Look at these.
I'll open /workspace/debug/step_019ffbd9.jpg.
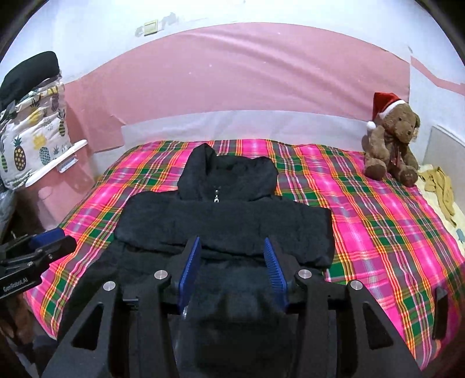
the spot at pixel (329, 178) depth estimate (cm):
61.0
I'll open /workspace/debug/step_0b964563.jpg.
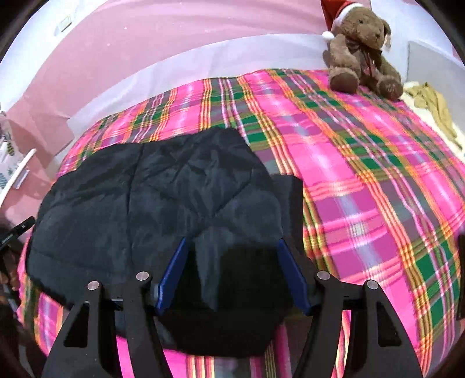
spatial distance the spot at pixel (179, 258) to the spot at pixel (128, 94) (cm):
87.1
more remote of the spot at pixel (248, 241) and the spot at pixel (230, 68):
spot at pixel (230, 68)
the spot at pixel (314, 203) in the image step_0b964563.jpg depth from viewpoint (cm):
21.8
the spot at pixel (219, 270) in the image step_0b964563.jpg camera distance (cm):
11.2
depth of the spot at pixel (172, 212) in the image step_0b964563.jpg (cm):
14.6
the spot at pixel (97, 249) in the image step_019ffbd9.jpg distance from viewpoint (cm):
35.4
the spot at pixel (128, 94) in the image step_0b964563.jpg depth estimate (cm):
63.8
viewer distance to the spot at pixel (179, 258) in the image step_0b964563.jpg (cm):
9.5
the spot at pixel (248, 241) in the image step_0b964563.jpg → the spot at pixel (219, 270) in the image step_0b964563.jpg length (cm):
2.9
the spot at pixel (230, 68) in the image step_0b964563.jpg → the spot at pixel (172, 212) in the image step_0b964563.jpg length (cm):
71.3
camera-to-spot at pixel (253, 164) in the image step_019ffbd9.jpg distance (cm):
54.5
